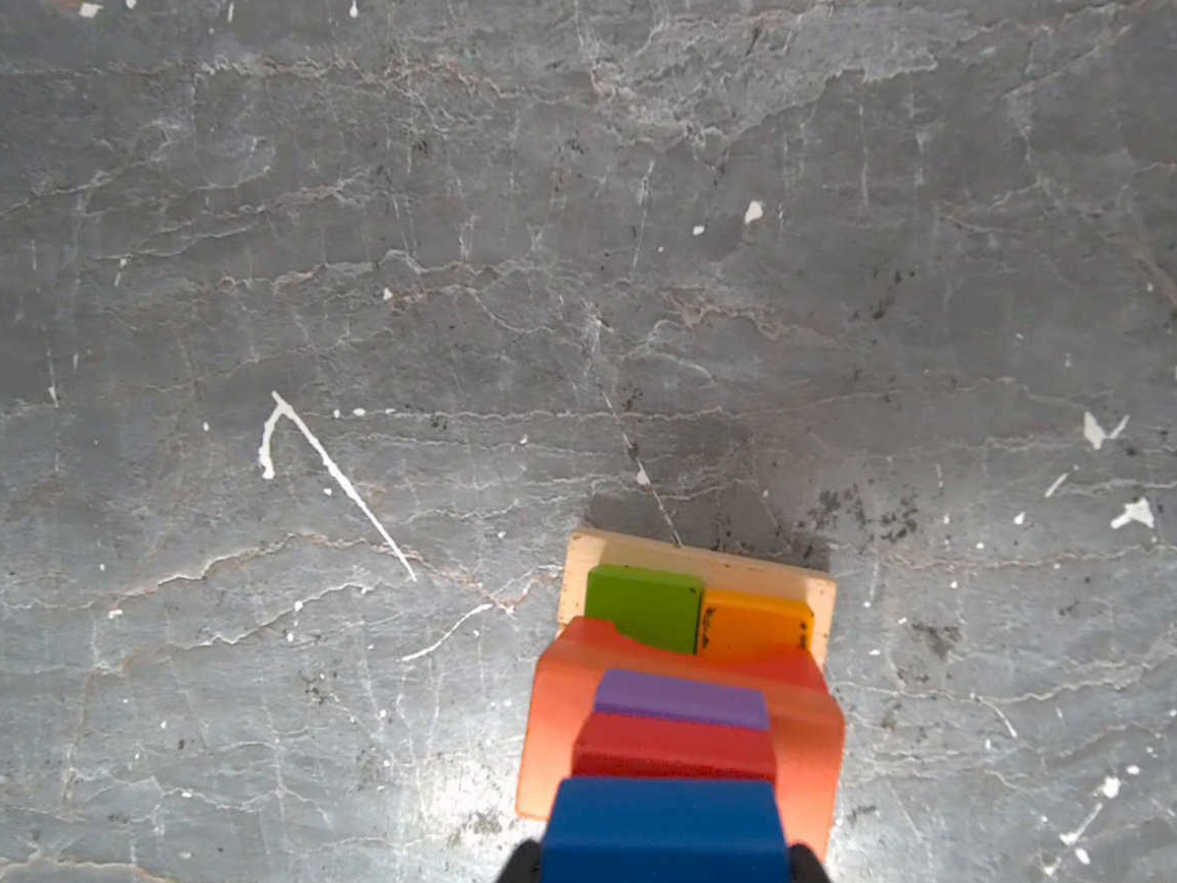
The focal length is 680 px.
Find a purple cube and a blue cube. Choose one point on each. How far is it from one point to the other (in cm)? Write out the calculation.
Purple cube: pixel (652, 696), depth: about 11.8 cm
Blue cube: pixel (665, 861), depth: about 8.1 cm
Difference in the image plane: about 0.8 cm
Depth difference = 11.8 - 8.1 = 3.7 cm
Distance = sqrt(difference in the image plane^2 + depth difference^2) = sqrt(0.8^2 + 3.7^2) = 3.8 cm
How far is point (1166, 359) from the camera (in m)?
0.19
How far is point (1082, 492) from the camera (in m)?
0.19
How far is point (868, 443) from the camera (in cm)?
19.6
